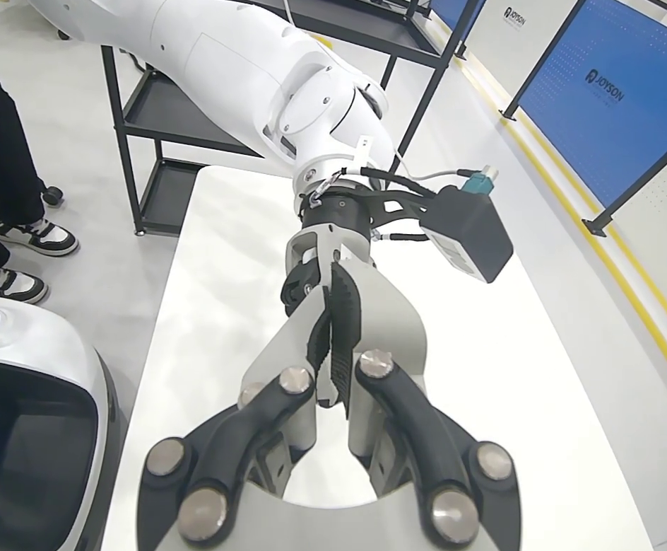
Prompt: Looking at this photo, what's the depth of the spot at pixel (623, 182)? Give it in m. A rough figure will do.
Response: Around 1.34 m.

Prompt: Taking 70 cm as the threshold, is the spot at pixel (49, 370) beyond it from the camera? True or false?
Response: False

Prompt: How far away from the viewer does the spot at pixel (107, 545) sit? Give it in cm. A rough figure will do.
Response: Roughly 26 cm.

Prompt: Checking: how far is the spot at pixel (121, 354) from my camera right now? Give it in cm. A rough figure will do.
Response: 74 cm, roughly.

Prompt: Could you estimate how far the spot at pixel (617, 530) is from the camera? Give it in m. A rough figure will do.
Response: 0.36 m or so.

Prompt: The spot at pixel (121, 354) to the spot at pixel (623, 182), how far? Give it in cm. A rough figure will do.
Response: Somewhere around 185 cm.

